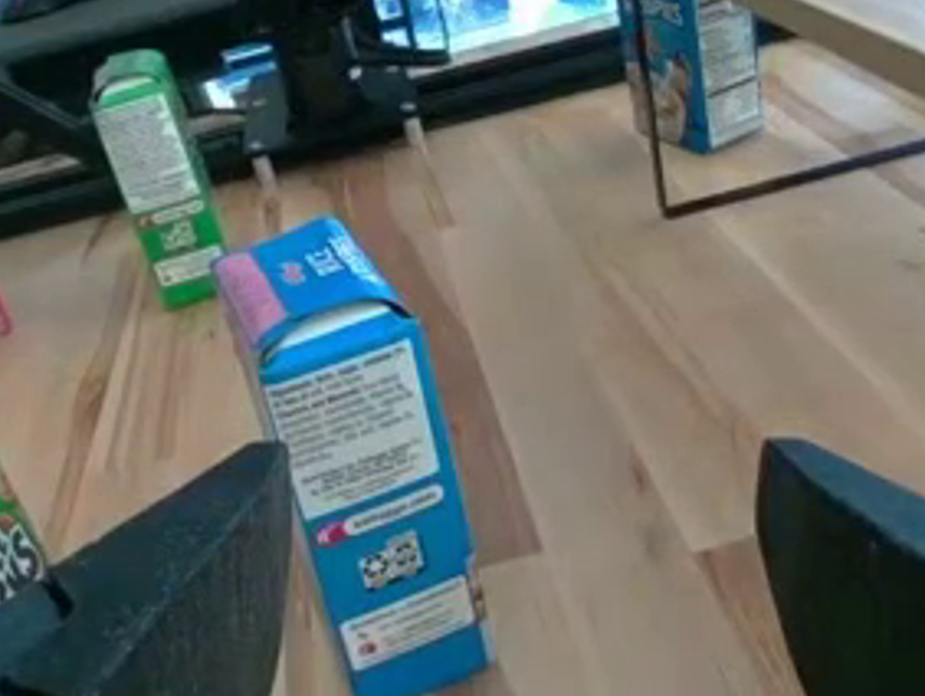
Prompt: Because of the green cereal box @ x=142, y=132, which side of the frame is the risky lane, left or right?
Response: left

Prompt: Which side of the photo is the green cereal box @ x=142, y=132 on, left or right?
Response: left

